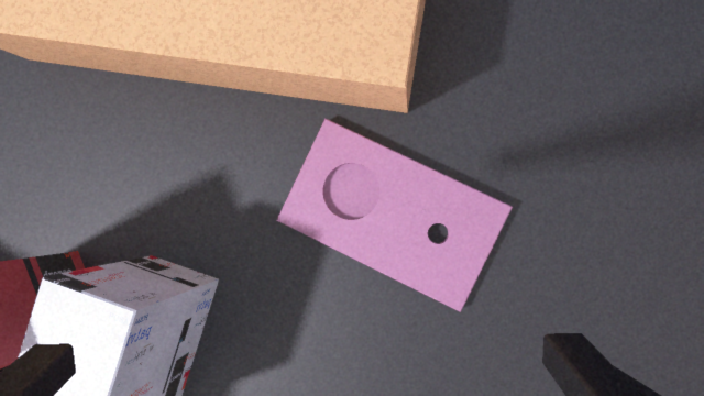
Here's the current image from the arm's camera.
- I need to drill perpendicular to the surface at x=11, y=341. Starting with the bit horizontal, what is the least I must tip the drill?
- 0°
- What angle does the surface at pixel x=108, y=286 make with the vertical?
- 0°
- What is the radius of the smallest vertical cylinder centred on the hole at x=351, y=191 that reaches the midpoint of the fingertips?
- 4.1 centimetres
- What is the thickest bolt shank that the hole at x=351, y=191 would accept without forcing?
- 2.8 centimetres
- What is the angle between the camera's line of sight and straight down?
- 6°
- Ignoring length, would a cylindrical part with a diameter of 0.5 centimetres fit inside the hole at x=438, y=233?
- Yep
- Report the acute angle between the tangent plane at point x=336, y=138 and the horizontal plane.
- 0°
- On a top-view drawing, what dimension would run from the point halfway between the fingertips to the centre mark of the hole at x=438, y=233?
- 4.1 centimetres
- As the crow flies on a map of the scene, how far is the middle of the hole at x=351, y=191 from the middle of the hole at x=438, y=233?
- 4.7 centimetres
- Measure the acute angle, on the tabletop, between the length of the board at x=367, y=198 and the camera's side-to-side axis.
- 26°
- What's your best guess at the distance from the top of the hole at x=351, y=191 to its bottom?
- 0.4 centimetres
